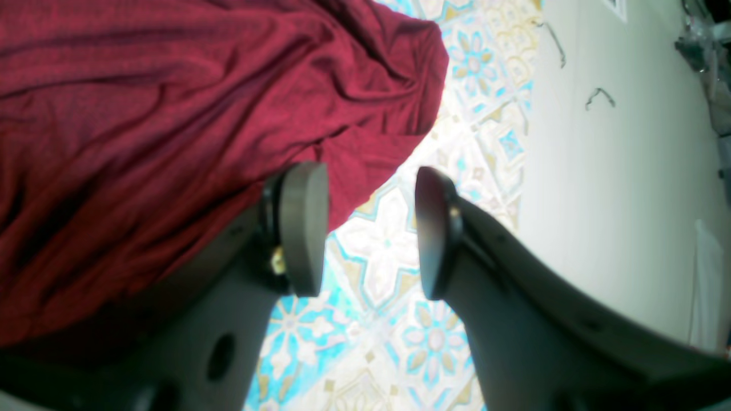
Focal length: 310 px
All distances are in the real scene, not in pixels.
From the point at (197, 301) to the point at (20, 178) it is 17.3 centimetres.
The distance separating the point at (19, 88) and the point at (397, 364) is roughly 28.3 centimetres.
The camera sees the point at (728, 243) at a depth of 59.8 centimetres.
